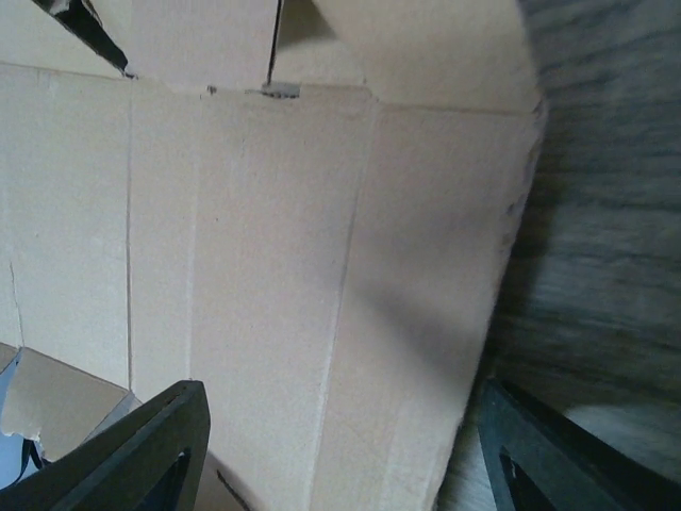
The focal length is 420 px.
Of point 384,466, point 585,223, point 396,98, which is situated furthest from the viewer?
point 384,466

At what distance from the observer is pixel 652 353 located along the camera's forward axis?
2.97 inches

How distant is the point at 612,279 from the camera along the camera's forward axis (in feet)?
0.26

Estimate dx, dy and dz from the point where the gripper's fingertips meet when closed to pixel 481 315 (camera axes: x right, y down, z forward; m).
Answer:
(0.032, -0.020, 0.003)

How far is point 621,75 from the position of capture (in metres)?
0.07

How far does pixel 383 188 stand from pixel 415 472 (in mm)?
79

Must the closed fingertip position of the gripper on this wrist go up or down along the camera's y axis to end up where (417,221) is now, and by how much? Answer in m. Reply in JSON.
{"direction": "up", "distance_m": 0.043}

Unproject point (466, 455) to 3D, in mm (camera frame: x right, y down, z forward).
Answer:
(32, 50, 104)

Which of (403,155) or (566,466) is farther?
(403,155)

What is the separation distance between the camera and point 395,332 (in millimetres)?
116

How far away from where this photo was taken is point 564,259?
8.4cm

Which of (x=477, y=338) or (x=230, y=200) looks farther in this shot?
(x=230, y=200)

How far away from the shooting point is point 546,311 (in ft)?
0.29

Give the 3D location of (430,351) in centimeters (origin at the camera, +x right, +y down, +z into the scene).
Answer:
(2.4, 2.5, 10.8)

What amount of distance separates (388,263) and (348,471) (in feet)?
0.23

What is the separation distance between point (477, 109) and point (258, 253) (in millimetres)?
89

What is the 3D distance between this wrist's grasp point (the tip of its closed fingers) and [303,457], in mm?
67

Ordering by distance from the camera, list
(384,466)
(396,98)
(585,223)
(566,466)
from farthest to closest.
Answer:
(384,466), (396,98), (585,223), (566,466)

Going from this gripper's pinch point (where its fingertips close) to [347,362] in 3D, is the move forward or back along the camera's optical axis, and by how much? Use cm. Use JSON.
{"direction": "forward", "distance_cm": 3.4}

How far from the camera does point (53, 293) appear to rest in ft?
0.80

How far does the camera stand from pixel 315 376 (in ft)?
0.45

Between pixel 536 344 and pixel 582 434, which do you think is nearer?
pixel 582 434

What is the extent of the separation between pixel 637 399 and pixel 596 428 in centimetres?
1.0

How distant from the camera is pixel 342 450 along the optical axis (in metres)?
0.14

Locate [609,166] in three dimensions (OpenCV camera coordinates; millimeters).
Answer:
(51, -17, 77)

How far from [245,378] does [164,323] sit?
0.06 m

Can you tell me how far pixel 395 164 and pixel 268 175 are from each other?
0.166ft
